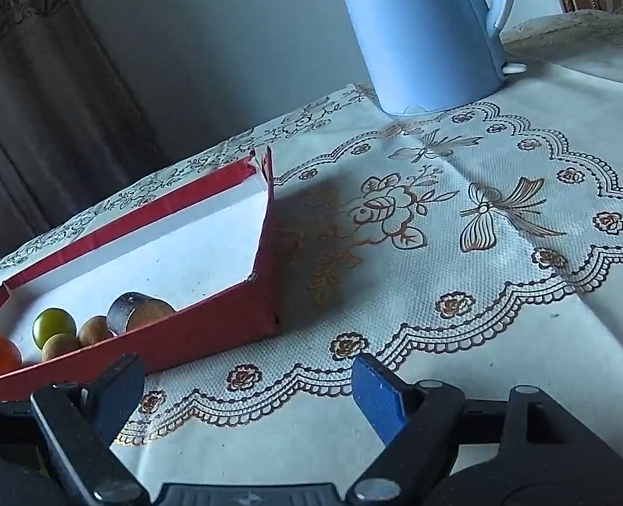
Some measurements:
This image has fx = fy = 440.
1. How far into the scene is point (297, 432), counting from the camera?
A: 56 mm B: 97 mm C: 168 mm D: 33 mm
C
2. Is it point (201, 372) or point (444, 51) that's farther from the camera?
A: point (444, 51) B: point (201, 372)
A
3. Point (262, 440) is how far from the camera?
A: 170 mm B: 348 mm
A
4. In terms of depth, which comes first from the camera: point (136, 348) or point (430, 350)?
A: point (136, 348) B: point (430, 350)
B
5. Give me the depth of point (396, 398).
A: 102 mm B: 57 mm
A
